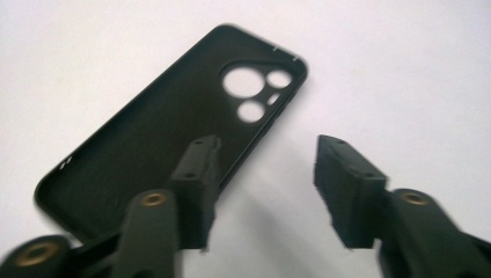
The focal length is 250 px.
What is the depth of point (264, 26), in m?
0.213
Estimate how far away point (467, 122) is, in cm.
17.8
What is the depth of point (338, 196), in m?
0.080
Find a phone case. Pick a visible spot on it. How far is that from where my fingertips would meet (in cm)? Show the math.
Where the fingertips would meet: at (264, 153), depth ≈ 11.2 cm
Phone case: at (184, 109), depth ≈ 16.4 cm
Forward = object depth − fingertip depth = 16.4 − 11.2 = 5.2 cm
Right of the fingertips ≈ -4.8 cm
Down from the fingertips ≈ -2.6 cm
Distance = √(forward² + right² + down²) = √(5.2² + (-4.8)² + (-2.6)²) = 7.5 cm
